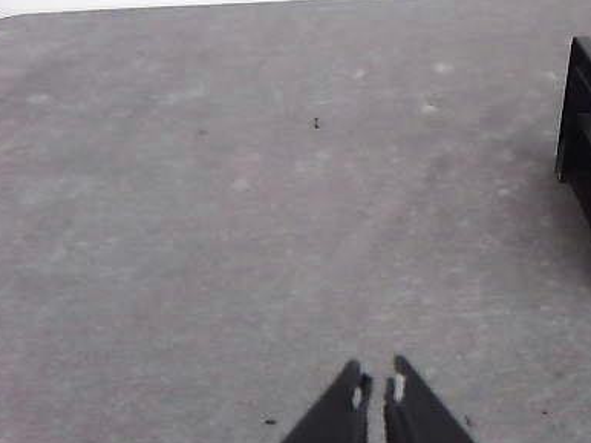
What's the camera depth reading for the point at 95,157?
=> 458 millimetres
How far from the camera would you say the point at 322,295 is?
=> 319 millimetres
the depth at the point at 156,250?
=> 364 millimetres
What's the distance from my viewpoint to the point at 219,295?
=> 328 millimetres
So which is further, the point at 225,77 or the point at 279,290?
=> the point at 225,77
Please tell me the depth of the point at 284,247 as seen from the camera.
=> 353 millimetres
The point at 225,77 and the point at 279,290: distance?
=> 272 millimetres
